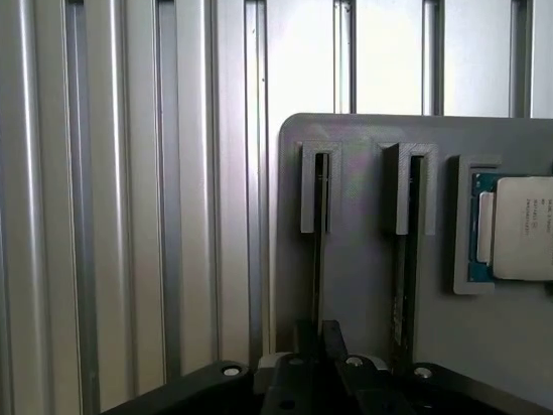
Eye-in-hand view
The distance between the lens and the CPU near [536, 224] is 157 millimeters.
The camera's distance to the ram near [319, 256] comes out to 168 millimeters.
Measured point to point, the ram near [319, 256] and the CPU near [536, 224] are 88 millimeters apart.
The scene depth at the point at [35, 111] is 181 millimeters.
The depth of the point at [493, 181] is 159 millimeters.
